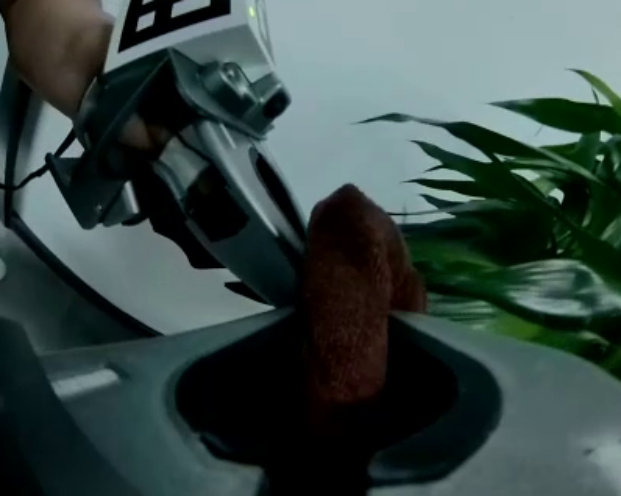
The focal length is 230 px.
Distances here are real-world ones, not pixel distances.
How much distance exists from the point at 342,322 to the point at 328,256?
0.081 ft

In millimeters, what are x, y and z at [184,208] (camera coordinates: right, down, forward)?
(-55, -15, 98)

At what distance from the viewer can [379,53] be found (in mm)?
226

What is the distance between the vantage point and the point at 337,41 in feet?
0.729

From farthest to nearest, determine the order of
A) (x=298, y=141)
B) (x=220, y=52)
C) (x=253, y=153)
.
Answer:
(x=298, y=141), (x=253, y=153), (x=220, y=52)

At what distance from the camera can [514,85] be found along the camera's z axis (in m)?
0.217

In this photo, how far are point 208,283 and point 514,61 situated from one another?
0.801 metres

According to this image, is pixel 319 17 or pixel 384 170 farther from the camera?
pixel 384 170

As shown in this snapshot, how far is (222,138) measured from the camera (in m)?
0.088

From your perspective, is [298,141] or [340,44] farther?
[298,141]

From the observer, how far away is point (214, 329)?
0.261 ft

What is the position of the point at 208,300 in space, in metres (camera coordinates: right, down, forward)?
(-0.301, 0.161, 0.703)

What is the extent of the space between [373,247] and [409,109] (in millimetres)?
296

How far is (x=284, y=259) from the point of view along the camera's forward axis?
0.334 feet

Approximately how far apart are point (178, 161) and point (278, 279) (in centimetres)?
6.7

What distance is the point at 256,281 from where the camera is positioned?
10.8 centimetres

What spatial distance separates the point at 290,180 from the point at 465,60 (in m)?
0.328

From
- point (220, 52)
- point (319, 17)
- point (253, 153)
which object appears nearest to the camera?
point (220, 52)

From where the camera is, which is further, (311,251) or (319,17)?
(319,17)

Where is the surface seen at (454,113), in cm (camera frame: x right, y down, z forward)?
(21.4, -19.3, 26.8)

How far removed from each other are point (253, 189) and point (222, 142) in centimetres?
2.3

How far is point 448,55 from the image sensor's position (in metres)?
0.211

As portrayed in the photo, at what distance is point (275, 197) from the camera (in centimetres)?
14.7
